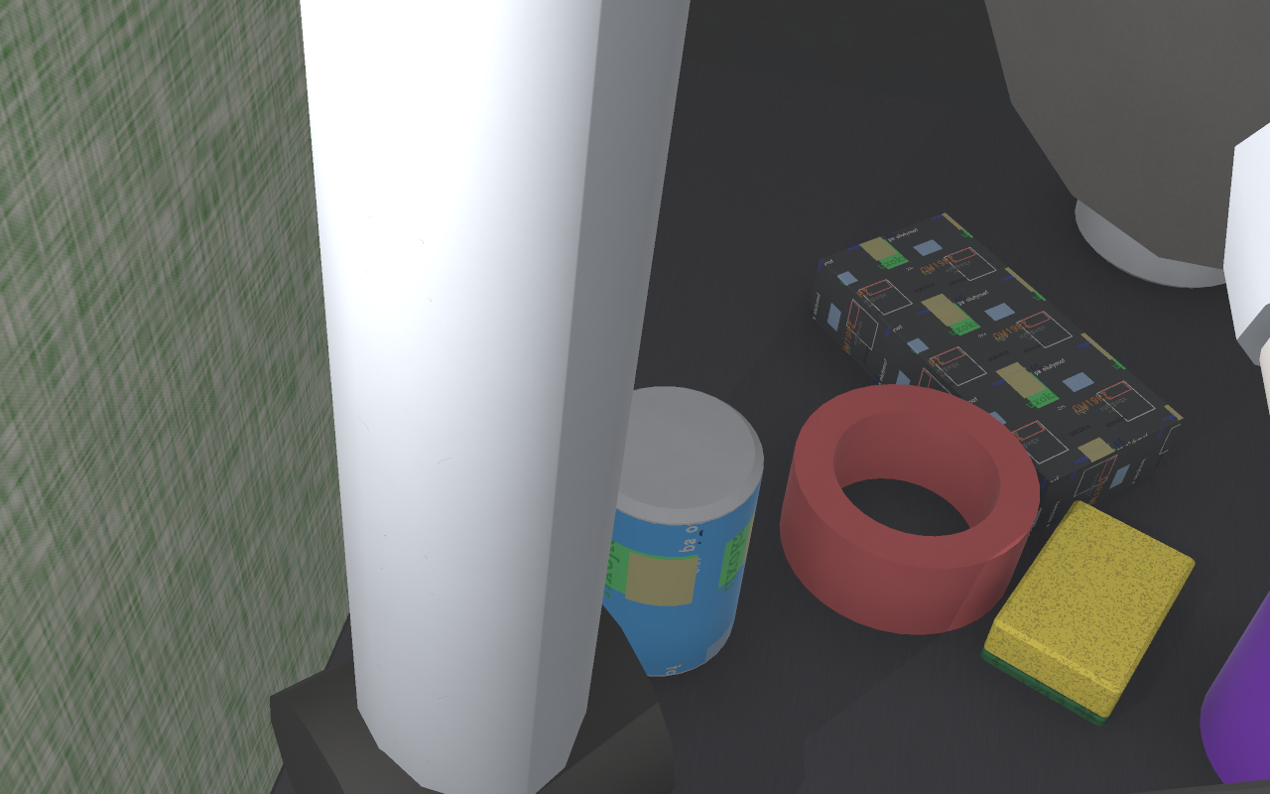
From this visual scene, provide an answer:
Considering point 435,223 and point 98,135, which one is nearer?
point 435,223

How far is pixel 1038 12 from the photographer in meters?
0.258

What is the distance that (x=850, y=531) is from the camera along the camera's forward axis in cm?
63.2

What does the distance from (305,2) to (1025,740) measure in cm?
47.8

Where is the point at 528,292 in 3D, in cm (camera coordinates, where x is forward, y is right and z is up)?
(28.0, -2.1, 2.0)

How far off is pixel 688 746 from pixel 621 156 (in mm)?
390

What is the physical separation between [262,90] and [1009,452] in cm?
49.0

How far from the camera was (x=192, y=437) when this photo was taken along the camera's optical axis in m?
0.871

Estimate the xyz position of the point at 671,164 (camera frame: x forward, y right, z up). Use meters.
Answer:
(0.893, 0.022, 0.142)

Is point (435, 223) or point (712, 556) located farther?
point (712, 556)

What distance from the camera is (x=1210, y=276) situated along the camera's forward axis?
832mm

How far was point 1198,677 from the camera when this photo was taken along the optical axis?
0.649 m

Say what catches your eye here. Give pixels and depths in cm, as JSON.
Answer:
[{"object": "box", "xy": [994, 357], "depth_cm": 72.8}]

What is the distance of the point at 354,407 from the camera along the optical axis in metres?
0.321

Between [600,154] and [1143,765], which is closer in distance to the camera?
[600,154]

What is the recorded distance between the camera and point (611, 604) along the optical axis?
599mm

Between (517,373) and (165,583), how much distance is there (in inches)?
25.25

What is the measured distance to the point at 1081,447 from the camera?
68.8cm
